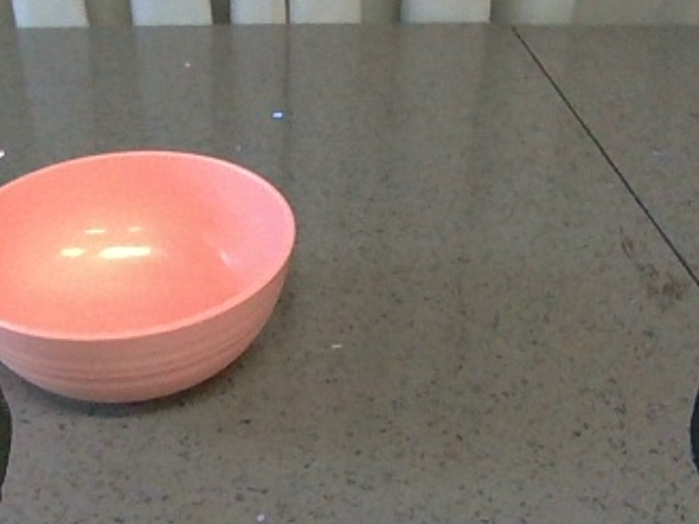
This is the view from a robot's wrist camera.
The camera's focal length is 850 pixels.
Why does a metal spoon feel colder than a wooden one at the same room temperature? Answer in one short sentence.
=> Metal conducts heat away from your hand faster than wood does.
distance camera the deep round pink bowl at (118, 267)
(in centimetres) Leave out the unit.
=> 38.0
What's the distance from my viewpoint to point (267, 503), in centimetres? Leave out the unit.
=> 28.3
Work out how far point (582, 384) is from the camera's viewpoint. (in centimetres) Leave out the unit.
=> 34.3
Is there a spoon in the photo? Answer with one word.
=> No
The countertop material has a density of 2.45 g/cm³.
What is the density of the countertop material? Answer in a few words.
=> 2.45 g/cm³
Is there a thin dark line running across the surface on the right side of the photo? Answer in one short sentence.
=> Yes, a thin dark line runs diagonally across the surface on the right.
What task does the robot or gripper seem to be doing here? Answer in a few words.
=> Possibly approaching a bowl
What's the depth of point (680, 103) in this frame, in centimetres? Leave out the unit.
=> 58.9
